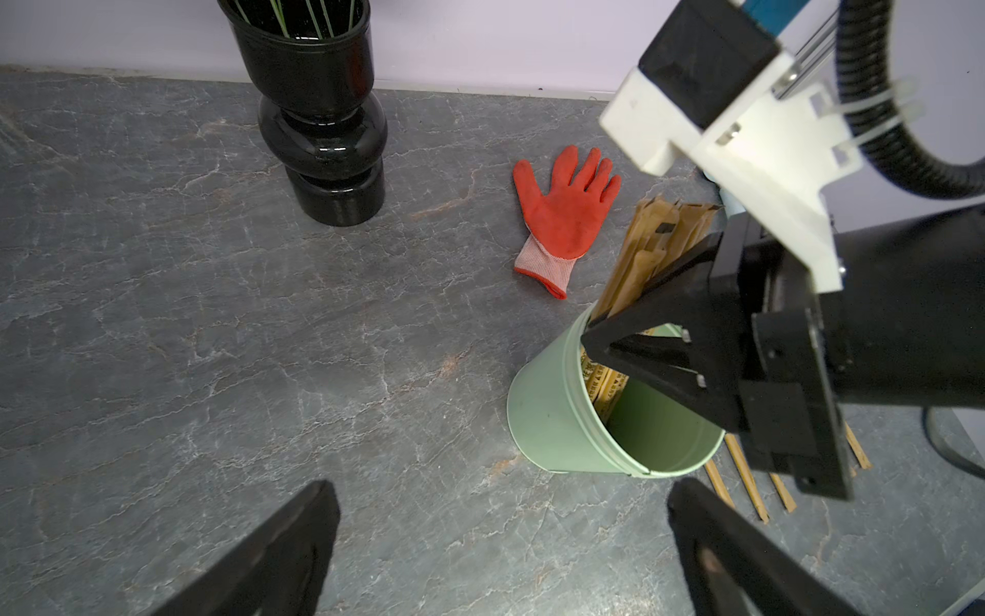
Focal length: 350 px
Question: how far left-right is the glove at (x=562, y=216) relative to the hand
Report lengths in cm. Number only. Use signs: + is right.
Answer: 8.2

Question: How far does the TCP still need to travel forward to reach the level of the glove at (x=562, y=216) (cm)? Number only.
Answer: 36.9

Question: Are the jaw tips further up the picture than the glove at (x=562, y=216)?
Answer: no

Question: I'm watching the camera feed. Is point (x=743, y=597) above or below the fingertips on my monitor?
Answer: below

